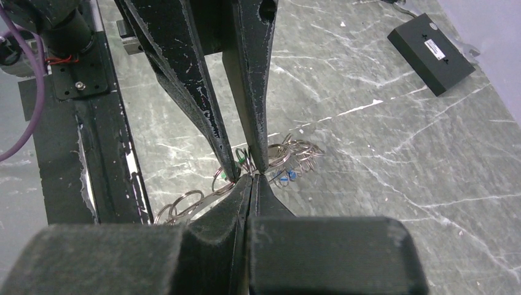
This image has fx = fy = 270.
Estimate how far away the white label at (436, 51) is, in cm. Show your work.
Physical size ~ 4.7 cm
Edge pixels: (427, 40), (442, 58)
Size in the image = sqrt((442 - 427)**2 + (58 - 40)**2) = 23 px
Depth = focal length * physical size / size in the image = 270 * 4.7 / 23 = 55.2 cm
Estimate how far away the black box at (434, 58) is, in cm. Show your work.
Physical size ~ 15.7 cm
Edge pixels: (405, 23), (456, 83)
Size in the image = sqrt((456 - 405)**2 + (83 - 23)**2) = 79 px
Depth = focal length * physical size / size in the image = 270 * 15.7 / 79 = 53.7 cm
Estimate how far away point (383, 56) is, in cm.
53.1
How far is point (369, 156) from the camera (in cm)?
45.6
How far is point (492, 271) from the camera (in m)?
0.430
